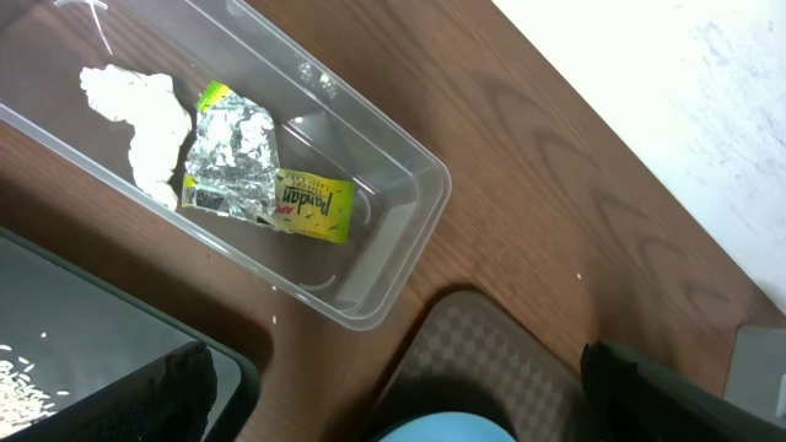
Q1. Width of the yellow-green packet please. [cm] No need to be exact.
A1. 6 centimeters.

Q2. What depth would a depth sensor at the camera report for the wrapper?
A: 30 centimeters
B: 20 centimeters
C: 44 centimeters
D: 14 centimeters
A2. A

